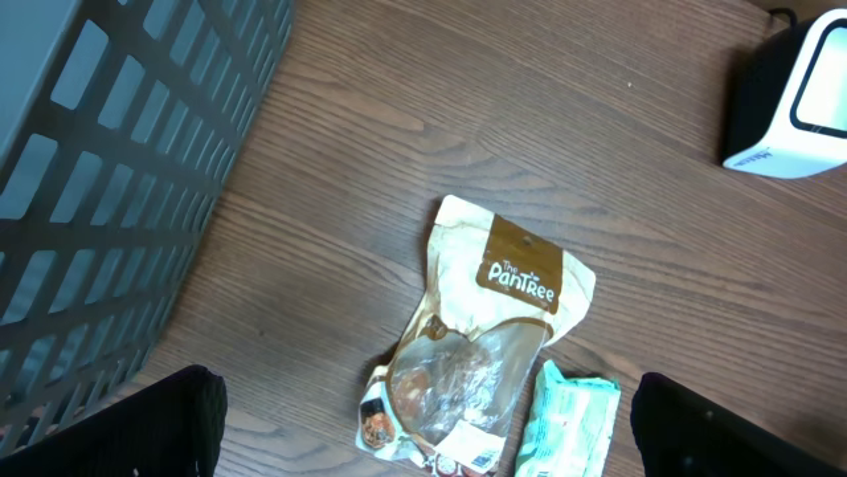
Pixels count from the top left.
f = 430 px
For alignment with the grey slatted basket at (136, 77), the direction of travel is left.
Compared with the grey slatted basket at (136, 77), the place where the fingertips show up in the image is lower.
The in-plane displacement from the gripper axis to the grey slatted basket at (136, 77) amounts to 111 millimeters left and 56 millimeters up.
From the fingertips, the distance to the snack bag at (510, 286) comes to 245 millimeters.
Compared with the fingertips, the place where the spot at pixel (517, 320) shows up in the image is higher.
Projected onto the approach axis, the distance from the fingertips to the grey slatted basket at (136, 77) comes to 104 millimeters.
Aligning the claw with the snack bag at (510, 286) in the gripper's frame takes 65 millimeters right and 106 millimeters down.
